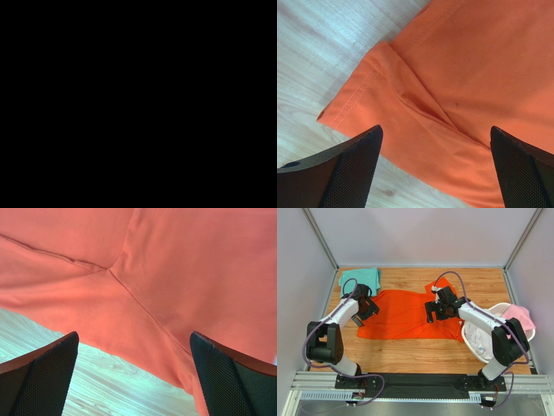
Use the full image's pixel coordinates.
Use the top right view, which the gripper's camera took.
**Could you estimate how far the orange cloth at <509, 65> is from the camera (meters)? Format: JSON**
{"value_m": 0.185}

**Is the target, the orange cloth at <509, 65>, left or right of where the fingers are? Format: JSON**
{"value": "right"}

